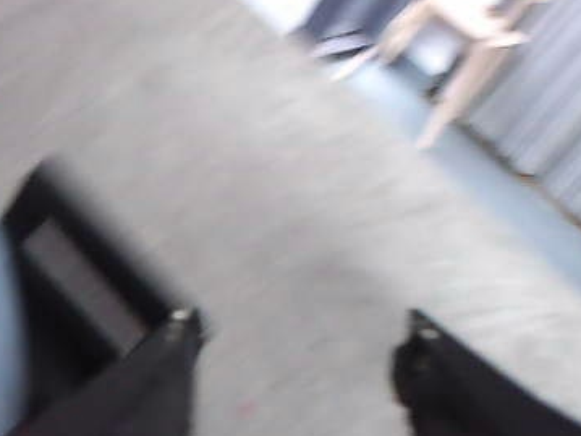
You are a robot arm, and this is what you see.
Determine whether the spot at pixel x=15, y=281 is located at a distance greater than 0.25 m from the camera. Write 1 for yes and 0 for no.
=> 1
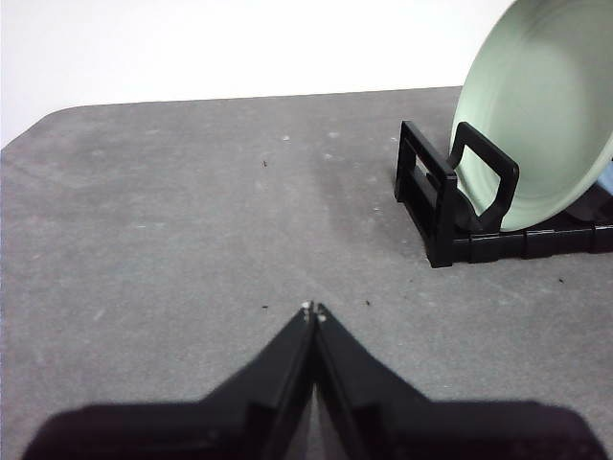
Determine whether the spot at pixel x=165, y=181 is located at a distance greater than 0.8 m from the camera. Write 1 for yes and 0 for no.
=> 0
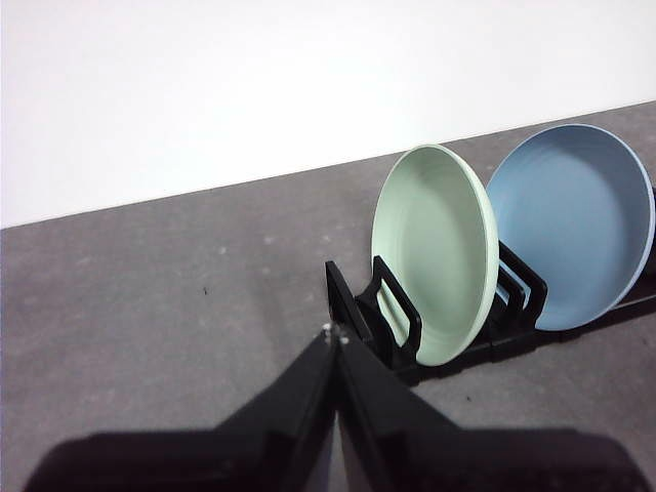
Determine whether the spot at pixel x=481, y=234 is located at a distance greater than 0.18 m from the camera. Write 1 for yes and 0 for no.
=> 1
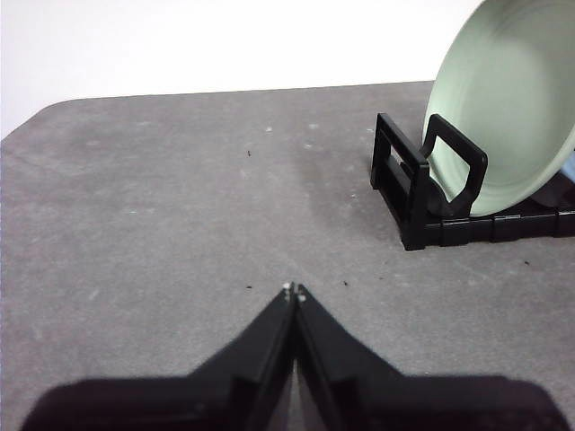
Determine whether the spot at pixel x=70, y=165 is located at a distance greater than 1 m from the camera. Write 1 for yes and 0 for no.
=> 0
